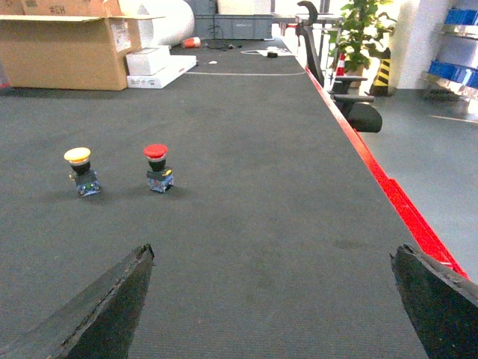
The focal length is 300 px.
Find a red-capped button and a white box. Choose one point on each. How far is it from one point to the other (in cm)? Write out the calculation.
Red-capped button: at (154, 151), depth ~ 49.8 cm
White box: at (180, 63), depth ~ 141.3 cm
Offset across the image ~ 54.6 cm
Depth offset = 141.3 - 49.8 = 91.5 cm
Total distance = sqrt(offset across the image**2 + depth offset**2) = sqrt(54.6**2 + 91.5**2) = 106.6 cm
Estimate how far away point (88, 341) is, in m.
0.066
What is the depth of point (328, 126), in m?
0.847
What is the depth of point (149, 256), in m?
0.098
